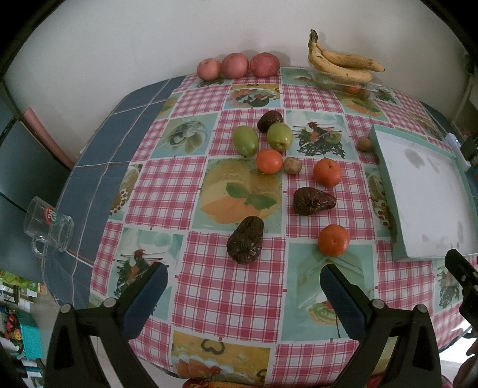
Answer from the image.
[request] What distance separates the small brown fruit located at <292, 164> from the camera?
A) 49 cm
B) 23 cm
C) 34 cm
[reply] B)
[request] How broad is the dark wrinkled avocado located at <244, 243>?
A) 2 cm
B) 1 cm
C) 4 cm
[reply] C)
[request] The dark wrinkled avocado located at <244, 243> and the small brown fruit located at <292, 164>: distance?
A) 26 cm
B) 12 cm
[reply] B)
